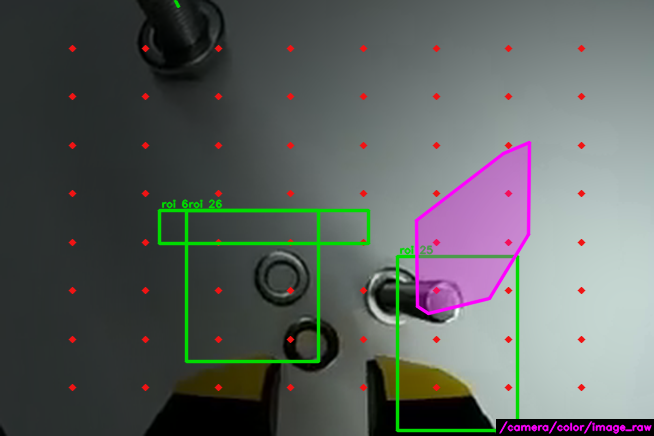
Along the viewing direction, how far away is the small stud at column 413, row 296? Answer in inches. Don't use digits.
three inches
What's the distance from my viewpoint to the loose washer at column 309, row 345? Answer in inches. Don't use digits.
five inches
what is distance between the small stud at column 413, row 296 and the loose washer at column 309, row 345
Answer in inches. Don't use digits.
two inches
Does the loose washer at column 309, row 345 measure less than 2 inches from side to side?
yes
